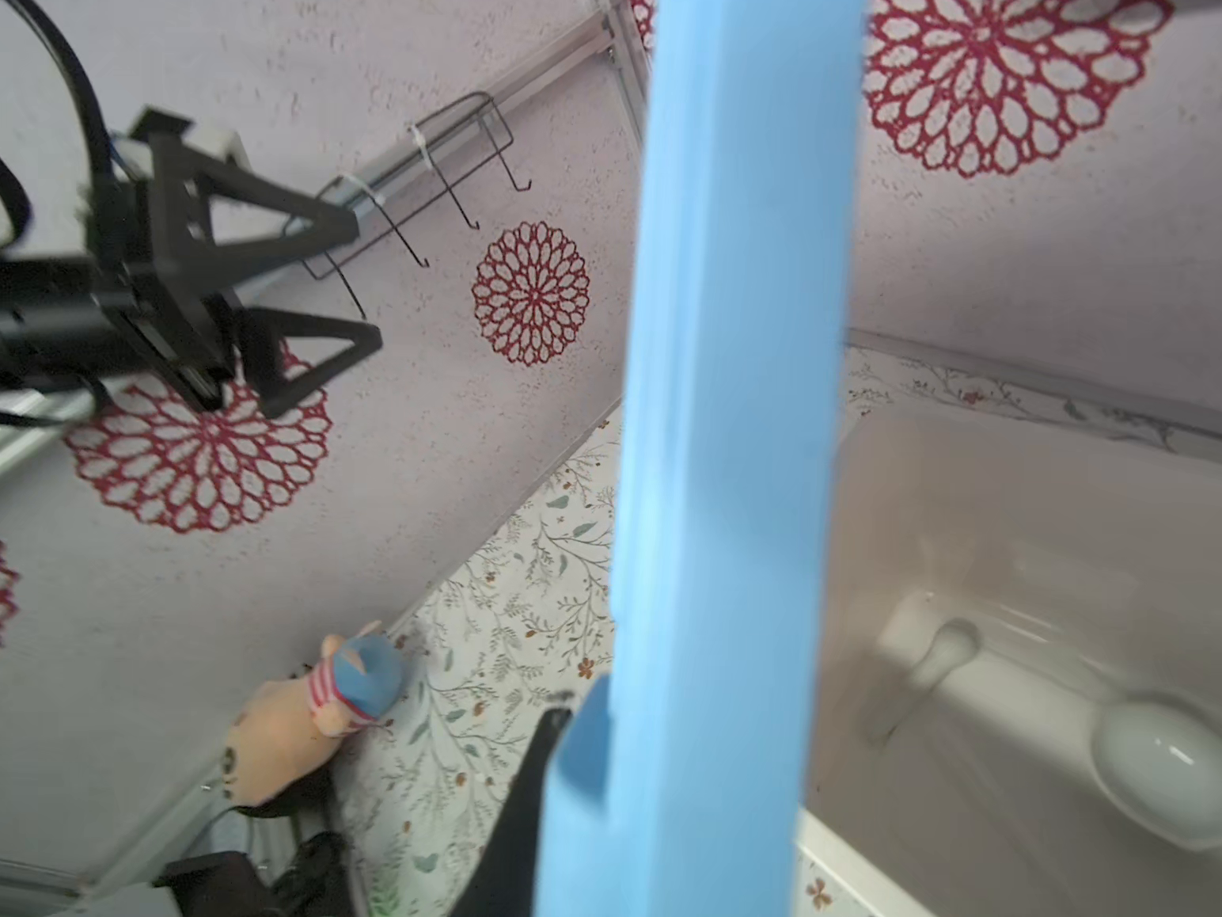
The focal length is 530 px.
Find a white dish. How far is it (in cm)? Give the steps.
Position in the image: (1167, 774)
Opposite edges: (1137, 823), (1204, 722)
Apparent size = sqrt((1204 - 1137)**2 + (823 - 722)**2) = 121 px
True size ~ 6.9 cm
Depth = focal length * true size / apparent size = 530 * 6.9 / 121 = 30.2 cm
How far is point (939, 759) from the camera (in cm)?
35.2
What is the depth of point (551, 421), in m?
0.766
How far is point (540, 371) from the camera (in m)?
0.729
